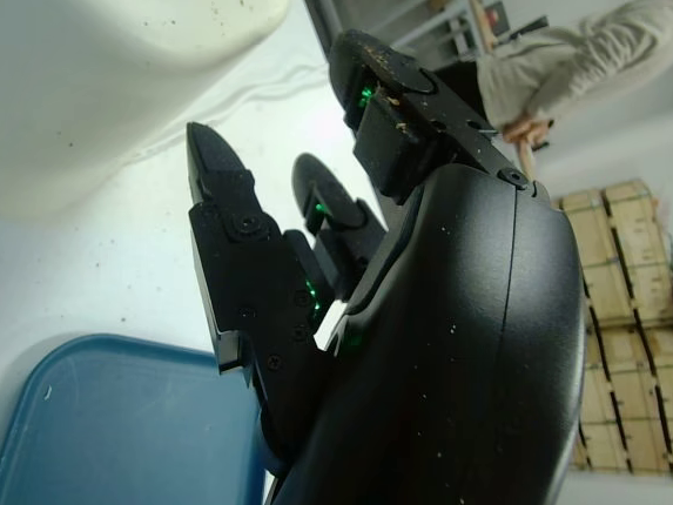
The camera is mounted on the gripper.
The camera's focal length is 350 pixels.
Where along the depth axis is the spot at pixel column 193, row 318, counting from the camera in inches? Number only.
10.0
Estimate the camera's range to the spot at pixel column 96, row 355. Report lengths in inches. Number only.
7.7
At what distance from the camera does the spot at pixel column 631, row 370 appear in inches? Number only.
82.7
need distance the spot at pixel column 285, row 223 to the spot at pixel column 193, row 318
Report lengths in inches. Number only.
5.6
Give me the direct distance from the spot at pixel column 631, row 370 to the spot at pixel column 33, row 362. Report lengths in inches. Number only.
109.3
